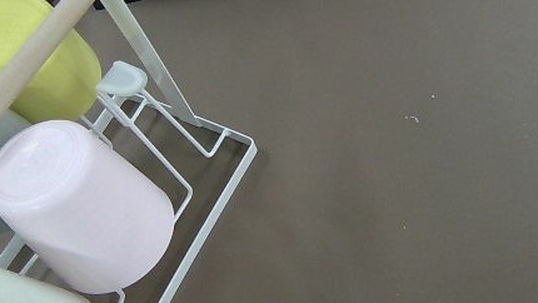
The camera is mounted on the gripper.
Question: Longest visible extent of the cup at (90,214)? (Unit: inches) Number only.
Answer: 4.0

